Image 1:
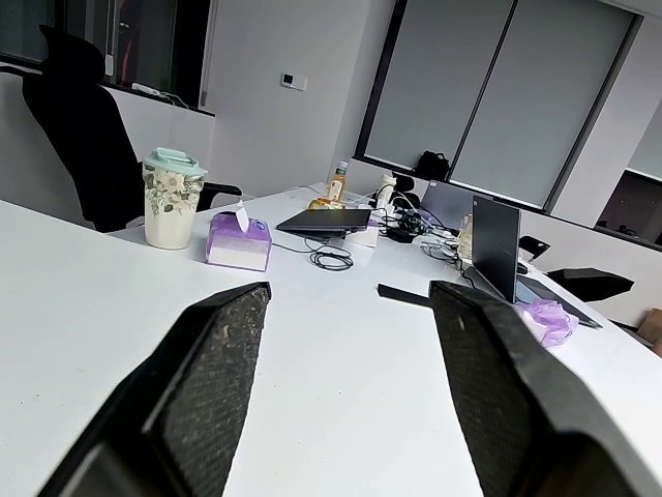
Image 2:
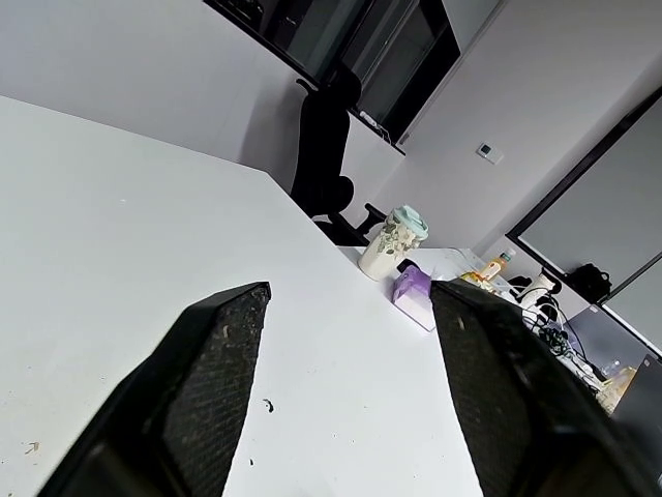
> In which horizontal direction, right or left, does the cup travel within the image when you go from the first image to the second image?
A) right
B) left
A) right
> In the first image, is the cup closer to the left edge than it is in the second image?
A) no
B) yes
B) yes
